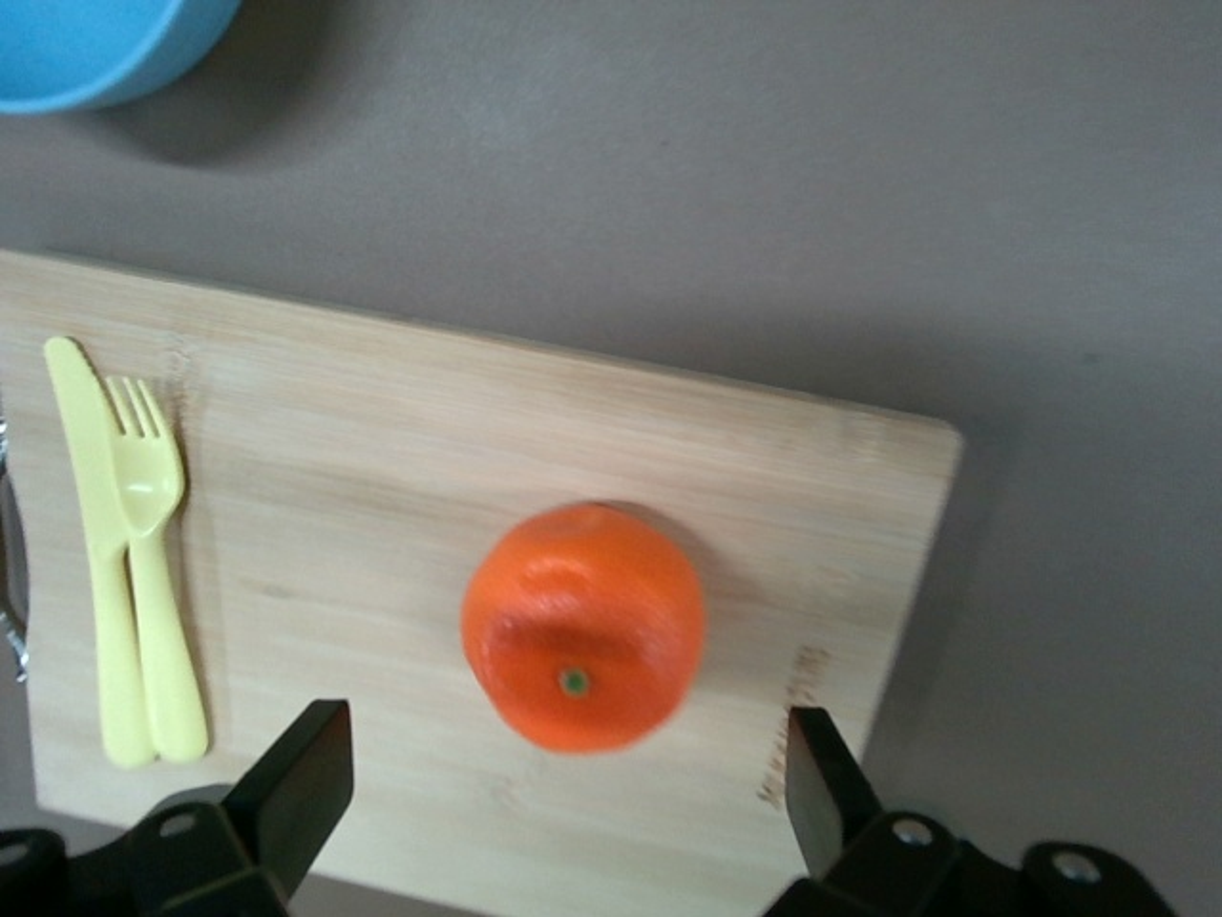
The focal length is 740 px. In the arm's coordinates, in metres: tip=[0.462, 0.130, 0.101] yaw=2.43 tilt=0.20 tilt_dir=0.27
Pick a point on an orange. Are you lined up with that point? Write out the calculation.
Orange: at (583, 606)
Spot straight below the gripper: (597, 648)
Gap right in the picture ≈ -0.003 m
Gap up in the picture ≈ 0.012 m
Picture right, in the arm's axes = (cos(yaw), sin(yaw)) = (cos(2.43), sin(2.43)) = (-0.757, 0.653)
Picture up, in the arm's axes = (-sin(yaw), cos(yaw)) = (-0.653, -0.757)
Move = gap right × picture right + gap up × picture up = -0.003 × (-0.757, 0.653) + 0.012 × (-0.653, -0.757) = (-0.006, -0.011) m
Goal = tip + move = (0.462, 0.130) + (-0.006, -0.011) = (0.456, 0.119) m
Distance to move = √((-0.006)² + (-0.011)²) = 0.013 m
Lined up (within 0.02 m)? 0.013 < 0.02, so yes
